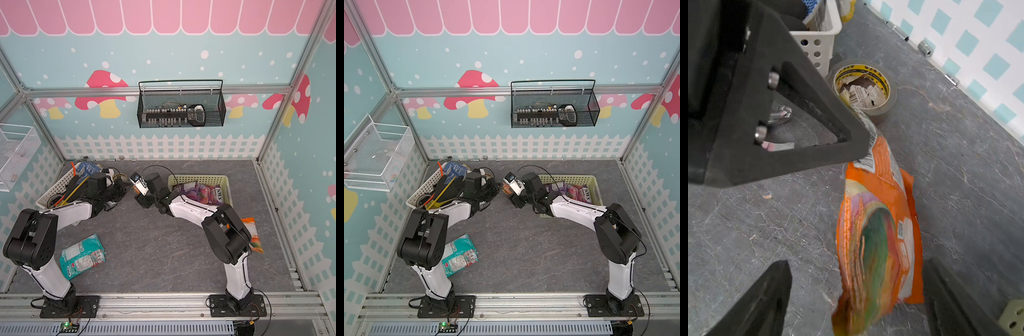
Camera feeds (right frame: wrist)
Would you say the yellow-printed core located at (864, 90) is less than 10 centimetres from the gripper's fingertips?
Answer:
No.
